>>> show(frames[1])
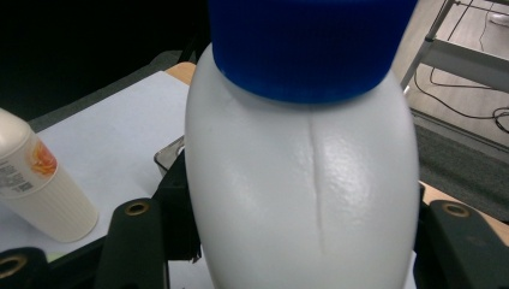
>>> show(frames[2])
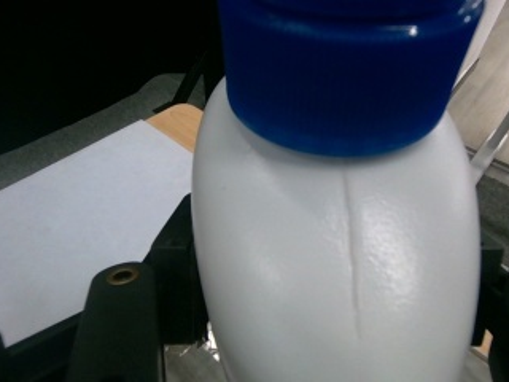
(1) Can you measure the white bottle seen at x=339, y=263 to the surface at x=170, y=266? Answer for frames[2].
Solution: 3.7 cm.
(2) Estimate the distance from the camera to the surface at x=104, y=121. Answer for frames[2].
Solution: 150.8 cm.
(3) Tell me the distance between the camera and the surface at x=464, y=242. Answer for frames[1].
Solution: 5.8 cm.
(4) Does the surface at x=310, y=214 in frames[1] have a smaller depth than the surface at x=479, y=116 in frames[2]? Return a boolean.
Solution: True
